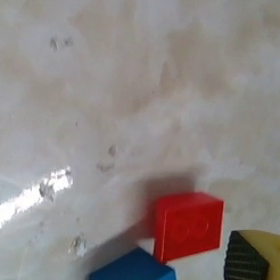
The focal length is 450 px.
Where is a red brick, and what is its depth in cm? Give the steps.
Pixel: (187, 225)
Edge pixels: (189, 193), (189, 255)
Span in pixels = 255 - 193 = 62 px
Physical span: about 3.6 cm
Distance from the camera = focal length * physical span / span in pixels = 450 * 3.6 / 62 = 26.1 cm
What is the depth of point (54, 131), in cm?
23.6
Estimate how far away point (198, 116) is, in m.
0.288
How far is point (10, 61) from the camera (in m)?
0.220
